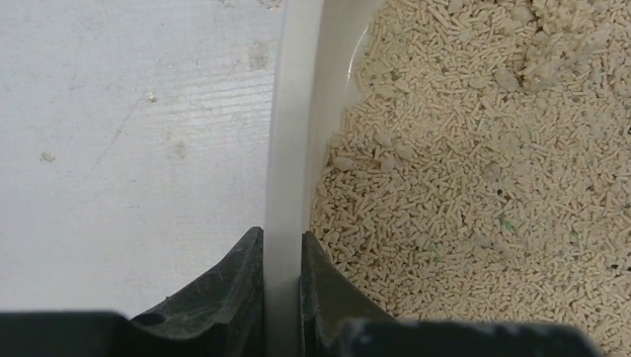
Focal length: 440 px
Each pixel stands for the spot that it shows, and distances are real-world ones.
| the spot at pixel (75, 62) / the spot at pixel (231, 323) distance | 8.8 inches |
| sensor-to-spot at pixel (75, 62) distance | 9.5 inches |
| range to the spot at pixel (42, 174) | 9.7 inches |
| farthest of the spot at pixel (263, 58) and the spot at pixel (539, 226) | the spot at pixel (263, 58) |
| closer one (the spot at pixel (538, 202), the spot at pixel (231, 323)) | the spot at pixel (231, 323) |
